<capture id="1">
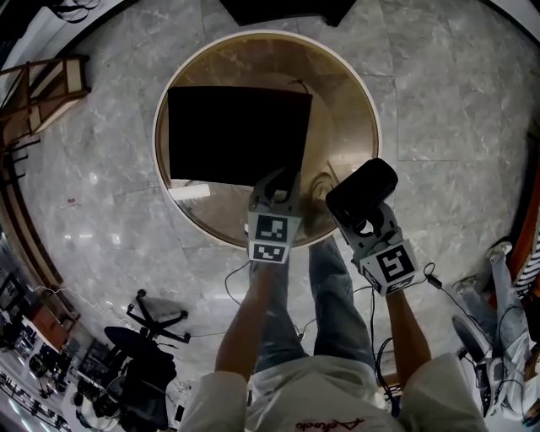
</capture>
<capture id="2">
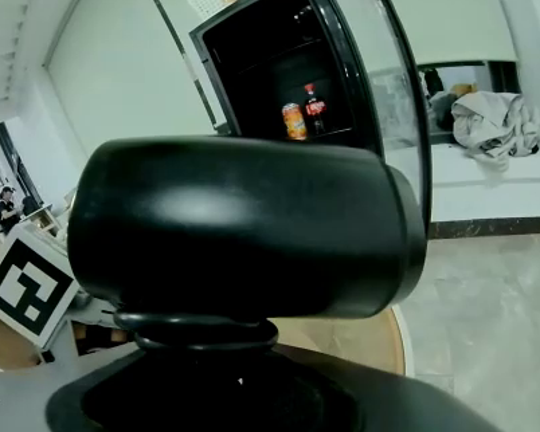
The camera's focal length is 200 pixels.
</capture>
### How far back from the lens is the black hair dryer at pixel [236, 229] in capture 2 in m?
0.062 m

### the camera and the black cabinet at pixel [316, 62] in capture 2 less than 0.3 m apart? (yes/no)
No

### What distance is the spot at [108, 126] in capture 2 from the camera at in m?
1.441 m

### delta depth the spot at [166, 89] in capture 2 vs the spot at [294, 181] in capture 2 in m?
1.104 m

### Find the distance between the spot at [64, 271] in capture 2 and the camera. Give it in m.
0.084 m

